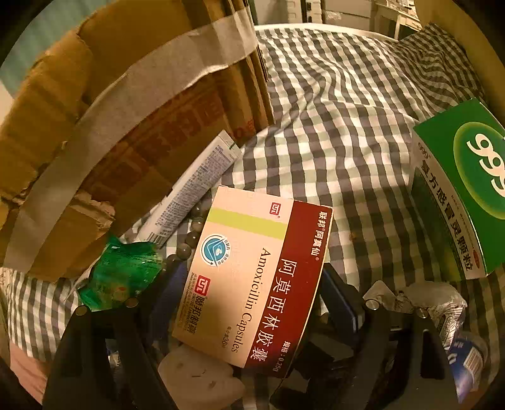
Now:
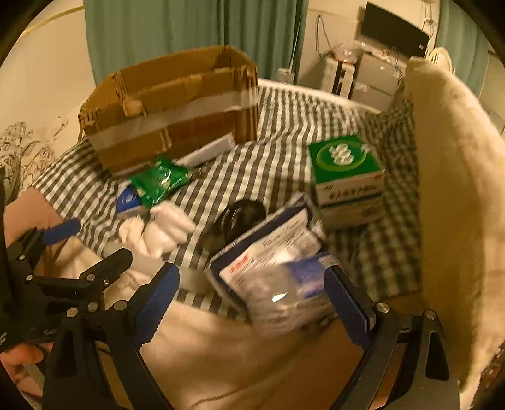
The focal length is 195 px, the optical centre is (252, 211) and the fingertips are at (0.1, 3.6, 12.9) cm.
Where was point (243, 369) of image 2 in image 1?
out of view
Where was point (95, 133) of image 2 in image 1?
[3, 264]
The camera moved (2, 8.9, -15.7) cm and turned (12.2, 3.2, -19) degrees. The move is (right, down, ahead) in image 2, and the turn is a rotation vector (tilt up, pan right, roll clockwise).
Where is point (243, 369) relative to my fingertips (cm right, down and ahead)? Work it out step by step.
In image 1: out of view, so can't triangulate
Depth: about 14.0 cm
Right of the camera: about -0.8 cm
Down from the camera: about 15.1 cm
Offset = (right, down, depth) - fingertips = (-0.8, 15.1, 14.0) - (0.1, 3.6, 12.9) = (-0.9, 11.5, 1.1) cm
Between the fingers? no
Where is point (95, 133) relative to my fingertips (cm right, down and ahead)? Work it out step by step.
In image 1: (3, 264)
Lens distortion: too large to triangulate
Depth: about 18.5 cm
Right of the camera: about -21.3 cm
Down from the camera: about -10.6 cm
Offset = (right, down, depth) - fingertips = (-21.3, -10.6, 18.5) - (0.1, 3.6, 12.9) = (-21.4, -14.2, 5.6) cm
Between the fingers? no
